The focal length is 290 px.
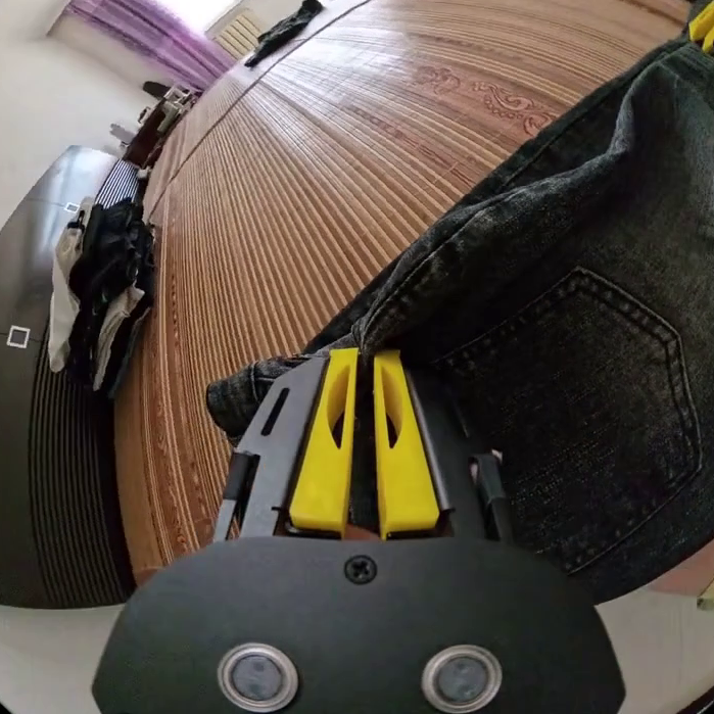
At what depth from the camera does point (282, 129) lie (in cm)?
48.7

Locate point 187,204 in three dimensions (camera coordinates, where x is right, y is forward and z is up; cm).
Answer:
(-48.3, 66.6, 42.9)

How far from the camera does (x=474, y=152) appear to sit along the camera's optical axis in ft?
0.842

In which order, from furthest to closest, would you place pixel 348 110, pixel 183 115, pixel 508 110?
1. pixel 183 115
2. pixel 348 110
3. pixel 508 110

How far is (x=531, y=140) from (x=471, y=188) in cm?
8.7

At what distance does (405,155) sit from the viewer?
0.307 m

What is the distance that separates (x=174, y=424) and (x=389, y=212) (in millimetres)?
488

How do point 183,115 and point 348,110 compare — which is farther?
point 183,115

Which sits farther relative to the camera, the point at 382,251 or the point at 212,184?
the point at 212,184

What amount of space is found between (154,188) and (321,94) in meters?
1.152

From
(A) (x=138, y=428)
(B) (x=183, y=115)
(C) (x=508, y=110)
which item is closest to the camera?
(C) (x=508, y=110)

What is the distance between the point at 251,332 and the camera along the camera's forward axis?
37.8cm

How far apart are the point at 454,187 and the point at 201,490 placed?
0.520 m

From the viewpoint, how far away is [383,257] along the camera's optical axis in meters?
0.294

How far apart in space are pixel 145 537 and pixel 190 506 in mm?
320

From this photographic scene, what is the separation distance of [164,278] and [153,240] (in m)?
0.305

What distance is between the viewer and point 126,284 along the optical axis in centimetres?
55.7

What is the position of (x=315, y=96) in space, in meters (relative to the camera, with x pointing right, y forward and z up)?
(-0.090, 0.457, 0.551)

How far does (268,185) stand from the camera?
455 mm

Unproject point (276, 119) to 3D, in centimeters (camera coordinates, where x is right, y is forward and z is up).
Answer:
(-18.8, 51.6, 55.0)

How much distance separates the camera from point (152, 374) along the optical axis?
1.819 feet

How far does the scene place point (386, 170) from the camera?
318mm

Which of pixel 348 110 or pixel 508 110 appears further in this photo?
pixel 348 110
